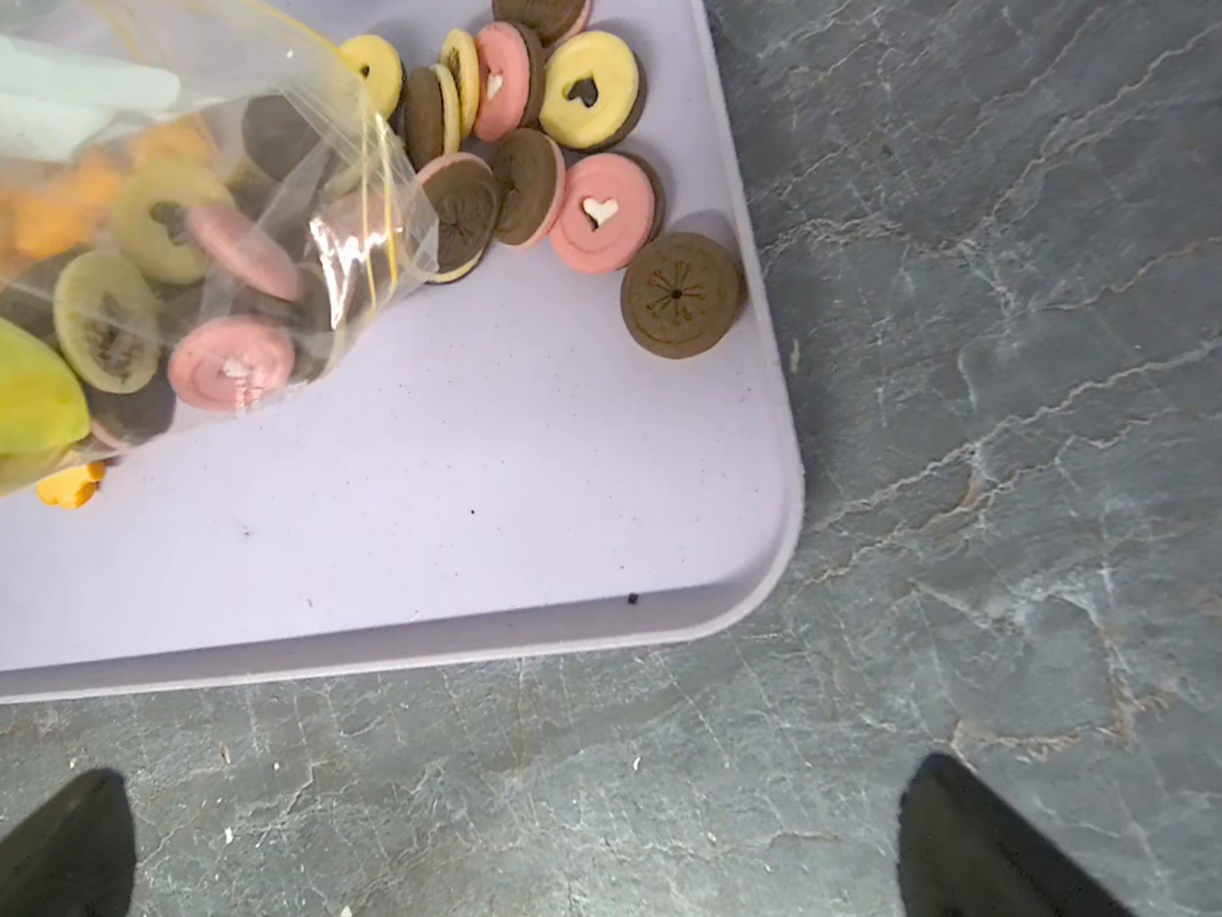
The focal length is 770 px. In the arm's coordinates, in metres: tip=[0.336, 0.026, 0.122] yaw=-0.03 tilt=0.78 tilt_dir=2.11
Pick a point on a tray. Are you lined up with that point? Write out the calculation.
Tray: pixel (518, 487)
Going straight down, the gripper lands at: (719, 681)
Offset right in the image ≈ -0.054 m
Offset up in the image ≈ 0.047 m
Image right, in the arm's axes = (cos(yaw), sin(yaw)) = (cos(-0.03), sin(-0.03)) = (1.000, -0.030)
Image up, in the arm's axes = (-sin(yaw), cos(yaw)) = (0.030, 1.000)
Move = offset right × image right + offset up × image up = -0.054 × (1.000, -0.030) + 0.047 × (0.030, 1.000) = (-0.053, 0.049) m
Target = tip + move = (0.336, 0.026) + (-0.053, 0.049) = (0.283, 0.075) m
Length of the move = √((-0.053)² + 0.049²) = 0.072 m
Lined up (within 0.02 m)? 0.072 ≥ 0.02, so no
